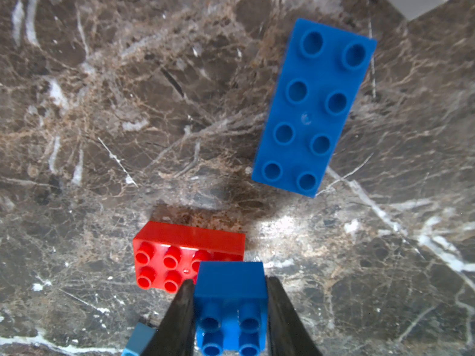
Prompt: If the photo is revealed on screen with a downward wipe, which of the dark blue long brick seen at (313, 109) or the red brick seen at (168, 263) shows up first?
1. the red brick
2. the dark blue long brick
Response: 2

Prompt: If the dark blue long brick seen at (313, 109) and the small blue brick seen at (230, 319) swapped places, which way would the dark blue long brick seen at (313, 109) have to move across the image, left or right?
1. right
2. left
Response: 2

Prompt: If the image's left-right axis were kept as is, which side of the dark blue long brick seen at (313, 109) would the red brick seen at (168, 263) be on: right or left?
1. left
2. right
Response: 1

